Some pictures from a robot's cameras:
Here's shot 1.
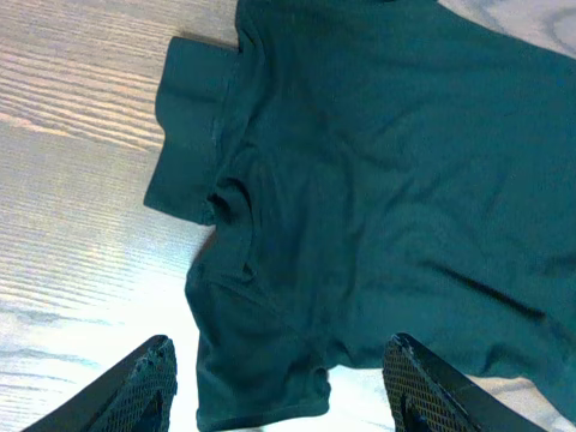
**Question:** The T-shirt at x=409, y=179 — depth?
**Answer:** Around 17.8 inches

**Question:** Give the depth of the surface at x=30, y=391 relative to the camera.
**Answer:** Around 16.0 inches

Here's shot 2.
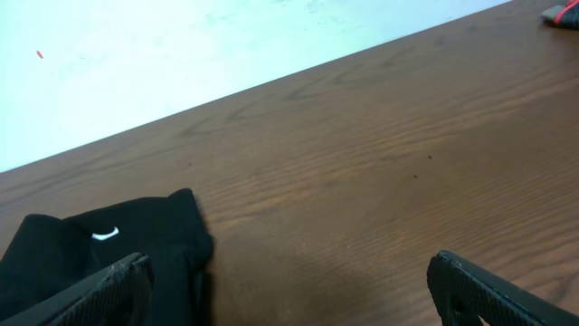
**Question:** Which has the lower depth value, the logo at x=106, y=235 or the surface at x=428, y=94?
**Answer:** The logo at x=106, y=235

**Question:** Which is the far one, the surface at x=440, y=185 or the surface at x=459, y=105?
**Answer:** The surface at x=459, y=105

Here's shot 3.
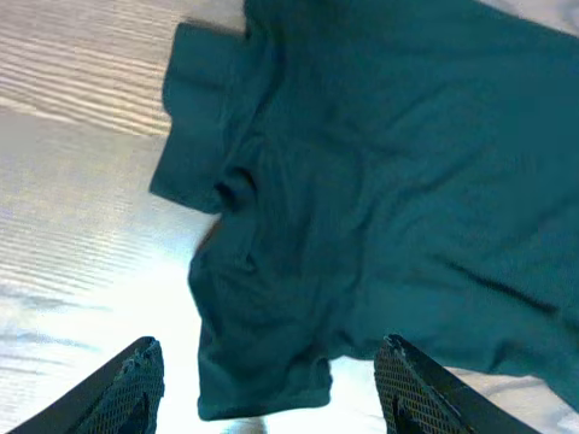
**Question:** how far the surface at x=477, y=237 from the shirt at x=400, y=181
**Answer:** Around 4.4 inches

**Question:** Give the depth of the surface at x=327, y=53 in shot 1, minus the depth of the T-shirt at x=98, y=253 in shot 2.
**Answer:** 6.1 inches

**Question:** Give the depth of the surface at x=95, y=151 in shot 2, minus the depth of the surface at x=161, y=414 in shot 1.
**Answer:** 17.6 inches

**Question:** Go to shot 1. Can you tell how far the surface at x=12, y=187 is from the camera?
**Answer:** Around 16.0 inches

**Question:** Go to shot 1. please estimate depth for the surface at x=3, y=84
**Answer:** Around 16.0 inches

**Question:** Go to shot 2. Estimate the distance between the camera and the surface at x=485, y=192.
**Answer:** Around 11.5 inches

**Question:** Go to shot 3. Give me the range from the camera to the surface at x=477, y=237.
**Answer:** Around 18.0 inches

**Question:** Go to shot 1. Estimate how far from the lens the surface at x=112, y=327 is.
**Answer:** Around 16.4 inches

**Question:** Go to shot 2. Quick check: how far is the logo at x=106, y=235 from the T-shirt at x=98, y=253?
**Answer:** Around 1.0 inches

